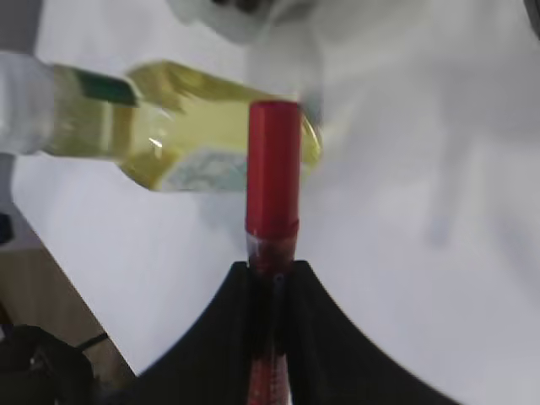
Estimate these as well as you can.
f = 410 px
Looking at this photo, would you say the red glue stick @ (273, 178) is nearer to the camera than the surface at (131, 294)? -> yes
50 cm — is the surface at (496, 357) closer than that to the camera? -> yes
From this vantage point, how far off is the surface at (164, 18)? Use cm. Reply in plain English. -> 41.1 cm.
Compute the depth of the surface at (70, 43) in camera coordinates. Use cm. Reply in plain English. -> It's about 53.1 cm away.
